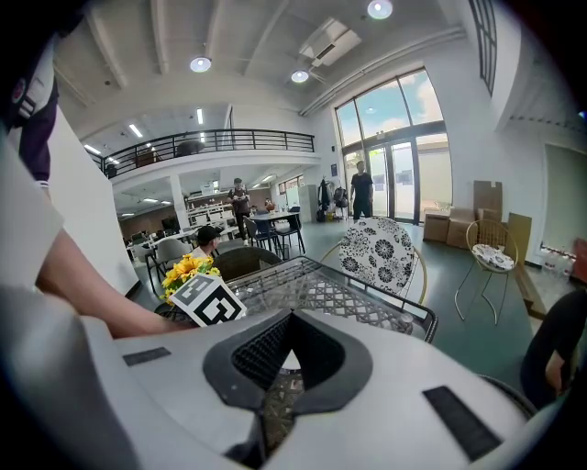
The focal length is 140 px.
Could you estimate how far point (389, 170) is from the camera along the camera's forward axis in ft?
10.429

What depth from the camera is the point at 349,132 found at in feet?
12.169

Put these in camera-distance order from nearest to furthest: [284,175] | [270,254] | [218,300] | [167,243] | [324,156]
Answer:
[218,300] < [270,254] < [167,243] < [324,156] < [284,175]

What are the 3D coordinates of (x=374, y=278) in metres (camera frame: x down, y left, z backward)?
(0.188, -0.395, -0.609)

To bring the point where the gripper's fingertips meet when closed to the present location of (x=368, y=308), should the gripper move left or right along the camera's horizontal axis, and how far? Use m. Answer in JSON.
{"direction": "right", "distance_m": 0.206}

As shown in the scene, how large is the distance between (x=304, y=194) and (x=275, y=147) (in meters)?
1.936

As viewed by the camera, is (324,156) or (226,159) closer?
(226,159)

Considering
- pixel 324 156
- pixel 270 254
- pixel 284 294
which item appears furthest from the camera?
pixel 324 156

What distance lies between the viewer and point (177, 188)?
114.44 inches

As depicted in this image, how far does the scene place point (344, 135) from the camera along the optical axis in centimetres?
391.0

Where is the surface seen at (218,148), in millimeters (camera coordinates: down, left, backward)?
(-2708, 2211, -3353)

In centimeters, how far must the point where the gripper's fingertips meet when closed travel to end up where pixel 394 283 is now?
61.1

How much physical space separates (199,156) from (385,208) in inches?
214.71

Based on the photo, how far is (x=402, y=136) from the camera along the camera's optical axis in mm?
2533

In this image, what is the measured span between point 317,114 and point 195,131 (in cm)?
422.0

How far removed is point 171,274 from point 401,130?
4.833 meters

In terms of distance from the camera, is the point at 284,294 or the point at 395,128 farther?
the point at 395,128

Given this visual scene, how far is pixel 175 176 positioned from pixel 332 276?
4399mm

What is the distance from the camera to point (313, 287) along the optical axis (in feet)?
1.514

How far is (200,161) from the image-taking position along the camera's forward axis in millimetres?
3027

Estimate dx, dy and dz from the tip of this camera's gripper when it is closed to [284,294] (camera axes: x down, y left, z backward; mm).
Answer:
(131, 24, -345)

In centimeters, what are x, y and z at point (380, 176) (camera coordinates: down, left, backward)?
(-185.9, -253.3, -347.2)

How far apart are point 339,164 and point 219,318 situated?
509.6 centimetres

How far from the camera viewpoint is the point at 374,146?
10.693 ft

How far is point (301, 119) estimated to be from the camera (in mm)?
4260

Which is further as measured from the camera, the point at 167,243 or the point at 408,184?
the point at 408,184

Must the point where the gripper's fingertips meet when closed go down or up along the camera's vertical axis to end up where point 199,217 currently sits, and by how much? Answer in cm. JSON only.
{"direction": "up", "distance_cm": 70.5}
